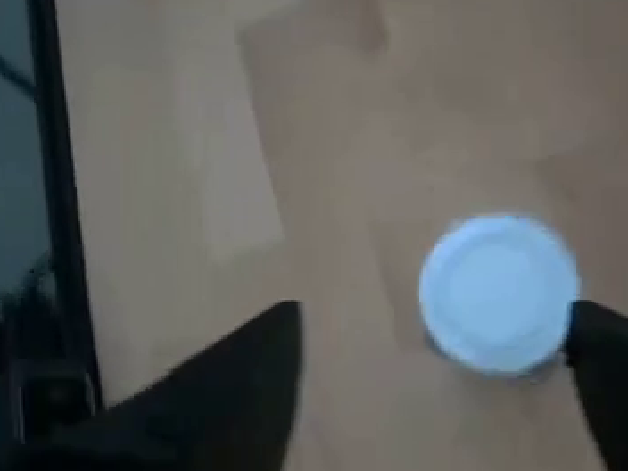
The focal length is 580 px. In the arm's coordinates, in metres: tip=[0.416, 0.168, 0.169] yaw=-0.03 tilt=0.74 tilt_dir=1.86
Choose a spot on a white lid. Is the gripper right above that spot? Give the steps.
White lid: pixel (496, 275)
Going straight down, the gripper lands at: (475, 356)
Gap right in the picture ≈ 0.007 m
Gap up in the picture ≈ 0.022 m
Picture right, in the arm's axes = (cos(yaw), sin(yaw)) = (cos(-0.03), sin(-0.03)) = (1.000, -0.030)
Picture up, in the arm's axes = (-sin(yaw), cos(yaw)) = (0.030, 1.000)
Move = gap right · picture right + gap up · picture up = 0.007 · (1.000, -0.030) + 0.022 · (0.030, 1.000) = (0.008, 0.022) m
Target = tip + move = (0.416, 0.168) + (0.008, 0.022) = (0.424, 0.190) m
Distance to move = √(0.008² + 0.022²) = 0.023 m
Lined up (within 0.02 m)? 0.023 ≥ 0.02, so no
